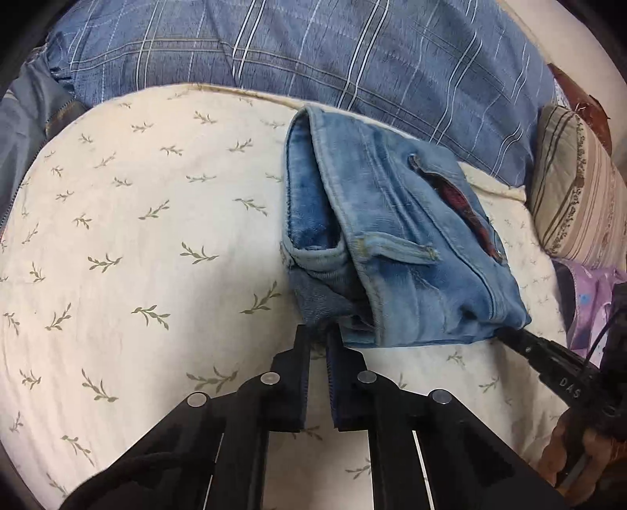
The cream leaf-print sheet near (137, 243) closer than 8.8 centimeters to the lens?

No

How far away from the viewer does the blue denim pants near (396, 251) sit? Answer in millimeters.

106

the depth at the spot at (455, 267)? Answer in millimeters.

120

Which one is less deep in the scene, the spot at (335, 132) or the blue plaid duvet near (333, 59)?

spot at (335, 132)

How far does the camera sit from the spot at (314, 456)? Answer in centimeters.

10

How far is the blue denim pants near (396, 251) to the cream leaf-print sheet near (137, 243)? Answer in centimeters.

15

